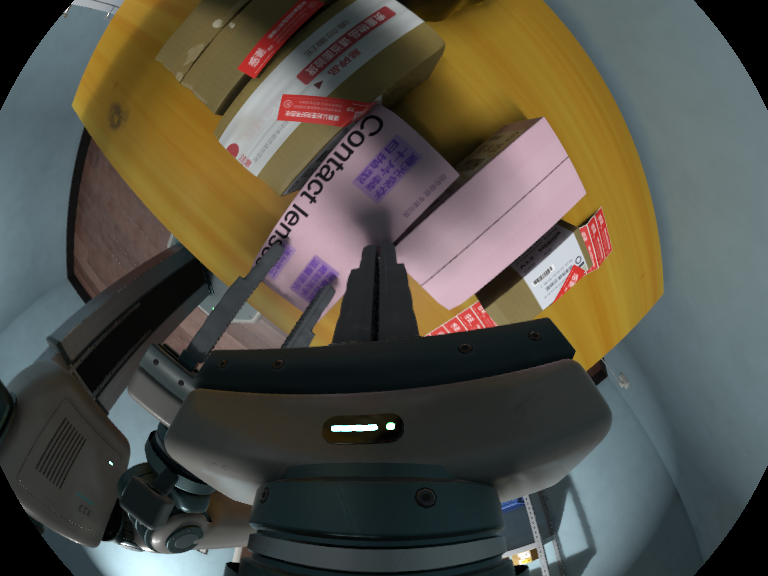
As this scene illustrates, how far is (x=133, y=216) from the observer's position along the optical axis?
957mm

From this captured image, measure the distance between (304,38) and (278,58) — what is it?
2.7cm

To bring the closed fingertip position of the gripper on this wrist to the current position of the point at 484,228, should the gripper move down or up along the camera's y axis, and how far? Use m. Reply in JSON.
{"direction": "up", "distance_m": 0.029}

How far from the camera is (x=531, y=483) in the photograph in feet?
0.156

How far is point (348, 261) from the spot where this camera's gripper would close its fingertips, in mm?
38

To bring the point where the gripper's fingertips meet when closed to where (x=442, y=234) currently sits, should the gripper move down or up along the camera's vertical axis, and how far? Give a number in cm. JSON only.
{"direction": "up", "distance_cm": 2.3}

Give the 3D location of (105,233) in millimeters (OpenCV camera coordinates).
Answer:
(-1954, -382, 980)

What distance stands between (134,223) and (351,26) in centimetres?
172.4

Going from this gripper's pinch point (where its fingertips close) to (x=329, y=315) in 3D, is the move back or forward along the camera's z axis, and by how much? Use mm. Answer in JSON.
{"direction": "forward", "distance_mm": 156}

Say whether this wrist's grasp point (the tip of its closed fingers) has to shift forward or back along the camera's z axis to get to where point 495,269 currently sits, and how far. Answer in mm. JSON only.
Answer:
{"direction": "forward", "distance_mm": 28}

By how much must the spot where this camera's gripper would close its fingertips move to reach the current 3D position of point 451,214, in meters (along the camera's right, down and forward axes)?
(0.062, -0.039, 0.004)

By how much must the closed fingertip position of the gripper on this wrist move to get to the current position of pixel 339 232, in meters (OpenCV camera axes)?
(-0.036, -0.024, 0.011)

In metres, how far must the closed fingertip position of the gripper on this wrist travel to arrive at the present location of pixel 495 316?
0.139

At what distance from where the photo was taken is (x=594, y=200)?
0.901 feet

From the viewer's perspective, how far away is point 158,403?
11.5 centimetres

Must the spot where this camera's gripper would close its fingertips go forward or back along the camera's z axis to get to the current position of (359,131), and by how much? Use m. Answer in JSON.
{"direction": "back", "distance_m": 0.029}

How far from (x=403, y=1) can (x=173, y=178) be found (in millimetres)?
367

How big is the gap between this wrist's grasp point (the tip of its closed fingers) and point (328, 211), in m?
0.061

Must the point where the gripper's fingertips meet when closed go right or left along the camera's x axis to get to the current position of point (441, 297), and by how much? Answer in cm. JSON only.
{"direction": "right", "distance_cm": 6.0}

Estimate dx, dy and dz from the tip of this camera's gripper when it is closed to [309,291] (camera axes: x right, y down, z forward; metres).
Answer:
(-0.071, 0.028, 0.039)
